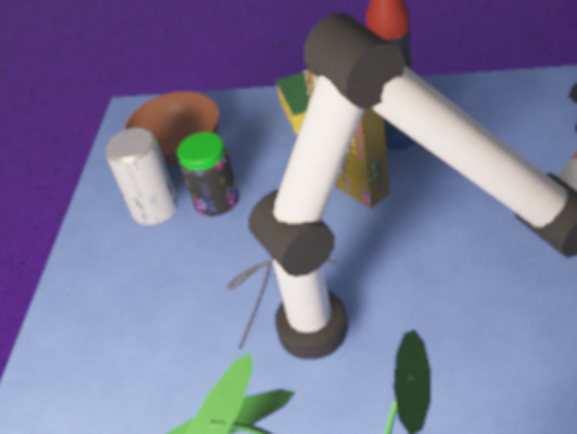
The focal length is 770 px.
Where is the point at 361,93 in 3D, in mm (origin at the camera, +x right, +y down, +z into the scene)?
(63, -106, 663)

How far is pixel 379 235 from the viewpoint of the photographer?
3.216 ft

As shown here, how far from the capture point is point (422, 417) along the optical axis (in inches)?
15.49

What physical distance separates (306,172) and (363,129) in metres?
0.224

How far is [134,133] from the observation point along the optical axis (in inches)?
39.54

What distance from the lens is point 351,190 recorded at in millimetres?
1023

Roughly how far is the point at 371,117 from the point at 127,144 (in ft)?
1.031

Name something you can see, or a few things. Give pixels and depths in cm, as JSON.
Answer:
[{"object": "bowl", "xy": [176, 119], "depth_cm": 119.1}, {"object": "can", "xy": [142, 176], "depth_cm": 99.2}]

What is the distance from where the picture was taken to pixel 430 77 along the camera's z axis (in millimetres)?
1187

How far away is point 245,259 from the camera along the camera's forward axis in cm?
98.8

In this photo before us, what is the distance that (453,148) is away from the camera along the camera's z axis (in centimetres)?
71.6

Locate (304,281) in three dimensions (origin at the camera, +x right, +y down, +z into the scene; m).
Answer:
(0.016, 0.065, 0.791)

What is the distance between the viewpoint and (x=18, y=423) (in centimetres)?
87.2
